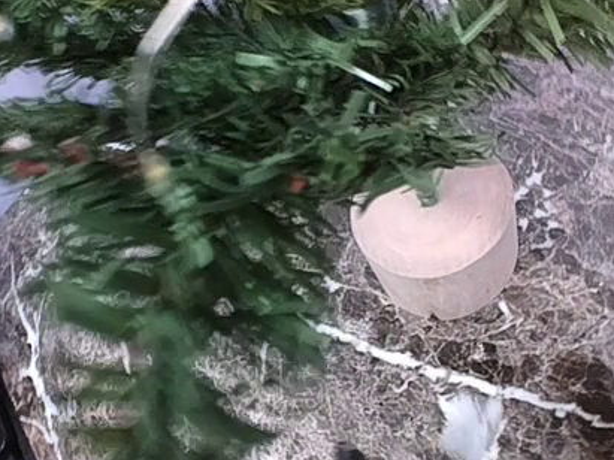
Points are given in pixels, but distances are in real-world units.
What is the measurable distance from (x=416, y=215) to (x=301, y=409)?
11.2 centimetres

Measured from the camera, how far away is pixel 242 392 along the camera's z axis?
26.5 centimetres

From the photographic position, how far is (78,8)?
91 millimetres

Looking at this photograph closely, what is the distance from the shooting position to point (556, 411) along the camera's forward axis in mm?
199

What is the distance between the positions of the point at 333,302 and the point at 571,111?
18.3cm

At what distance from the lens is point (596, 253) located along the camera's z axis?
0.229 metres

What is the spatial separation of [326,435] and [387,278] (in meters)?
0.082

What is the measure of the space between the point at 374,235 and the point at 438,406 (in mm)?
85

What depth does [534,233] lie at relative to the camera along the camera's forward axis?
0.816 ft

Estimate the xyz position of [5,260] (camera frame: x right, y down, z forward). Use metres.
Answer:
(-0.285, 0.031, 0.427)

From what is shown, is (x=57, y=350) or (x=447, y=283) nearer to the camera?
(x=447, y=283)

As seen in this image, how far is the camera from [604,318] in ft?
0.693

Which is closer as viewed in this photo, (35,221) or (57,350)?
(57,350)

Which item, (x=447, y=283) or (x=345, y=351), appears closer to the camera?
(x=447, y=283)

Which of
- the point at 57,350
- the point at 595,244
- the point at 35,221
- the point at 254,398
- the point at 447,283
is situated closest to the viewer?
the point at 447,283

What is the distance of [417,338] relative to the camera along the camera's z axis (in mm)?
245

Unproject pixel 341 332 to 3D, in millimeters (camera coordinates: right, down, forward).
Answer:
(18, 53, 263)

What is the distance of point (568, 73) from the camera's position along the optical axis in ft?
0.958

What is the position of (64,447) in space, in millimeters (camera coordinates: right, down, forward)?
(-154, 143, 285)

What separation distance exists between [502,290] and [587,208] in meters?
0.065

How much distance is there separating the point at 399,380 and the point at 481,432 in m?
0.048

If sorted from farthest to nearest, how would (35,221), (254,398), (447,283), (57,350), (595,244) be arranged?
(35,221) → (57,350) → (254,398) → (595,244) → (447,283)

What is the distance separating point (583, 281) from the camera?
225 mm
